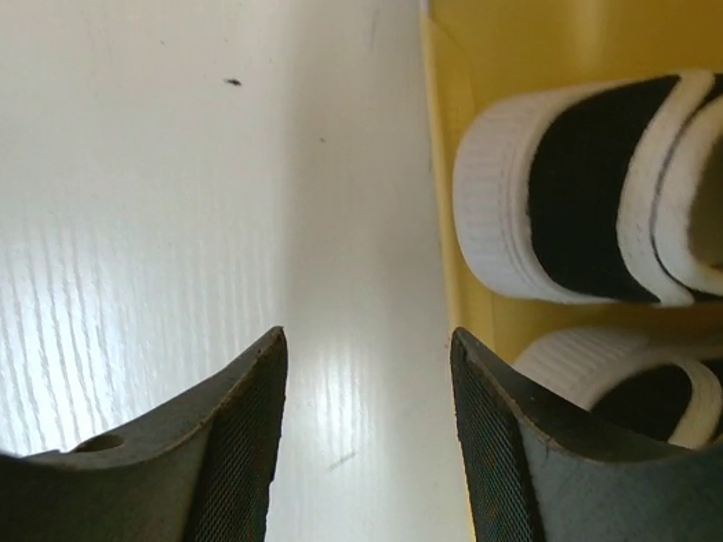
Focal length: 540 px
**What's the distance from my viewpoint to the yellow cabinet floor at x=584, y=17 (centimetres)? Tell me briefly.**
About 19.6 centimeters.

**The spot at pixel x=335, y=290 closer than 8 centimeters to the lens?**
no

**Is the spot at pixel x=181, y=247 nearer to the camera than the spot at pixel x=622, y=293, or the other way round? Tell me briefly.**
The nearer one is the spot at pixel x=622, y=293.

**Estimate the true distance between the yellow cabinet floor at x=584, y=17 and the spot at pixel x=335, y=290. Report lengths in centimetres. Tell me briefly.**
About 13.7 centimeters.

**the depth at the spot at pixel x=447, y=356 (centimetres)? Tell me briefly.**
I'd say 21.0 centimeters.

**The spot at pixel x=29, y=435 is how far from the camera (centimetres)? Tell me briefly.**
Roughly 18.3 centimeters from the viewpoint.

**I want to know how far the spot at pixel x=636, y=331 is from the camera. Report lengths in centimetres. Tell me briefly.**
The depth is 21.1 centimeters.

